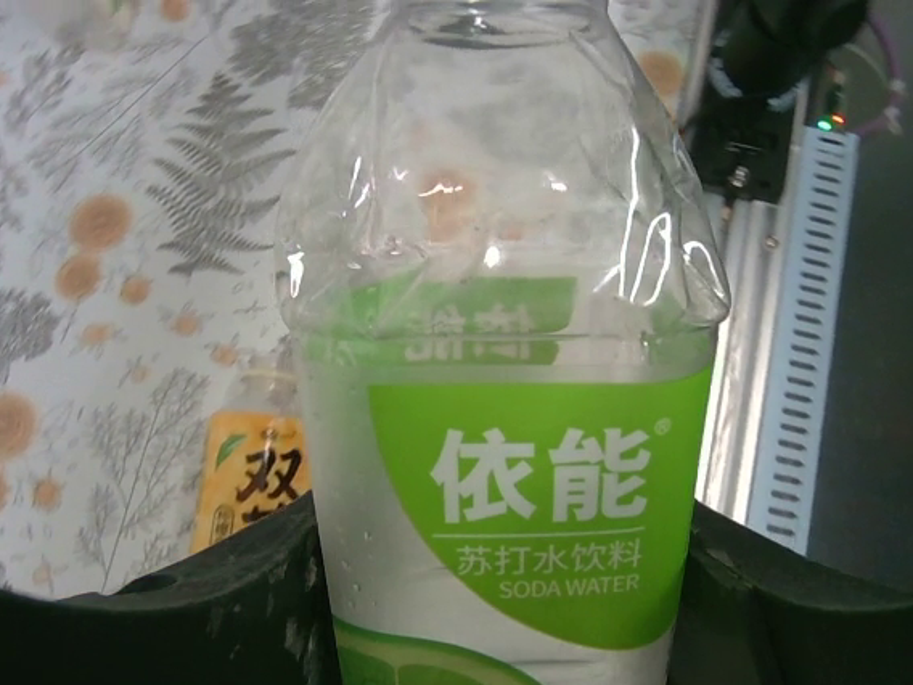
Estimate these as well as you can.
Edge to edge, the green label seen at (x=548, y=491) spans 3.7 cm.
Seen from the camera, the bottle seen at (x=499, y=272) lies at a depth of 7.0 cm.
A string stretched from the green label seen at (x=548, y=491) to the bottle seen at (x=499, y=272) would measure 2.6 cm.
